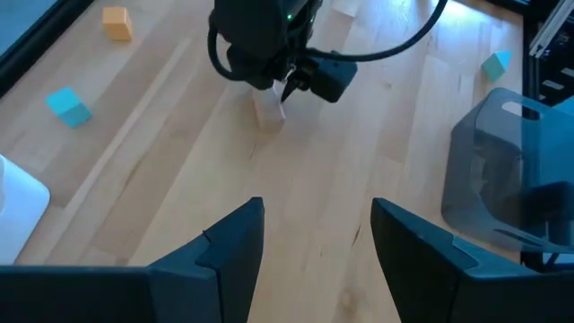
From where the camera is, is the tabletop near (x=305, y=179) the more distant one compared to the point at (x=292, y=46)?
Yep
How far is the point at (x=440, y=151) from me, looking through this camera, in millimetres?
About 442 mm from the camera.
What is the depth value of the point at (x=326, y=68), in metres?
About 0.325 m from the camera.
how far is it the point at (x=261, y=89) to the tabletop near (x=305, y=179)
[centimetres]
Estimated: 13.4 cm.
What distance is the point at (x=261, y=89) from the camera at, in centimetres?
About 32.2 cm.
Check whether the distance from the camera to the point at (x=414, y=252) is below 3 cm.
Nope
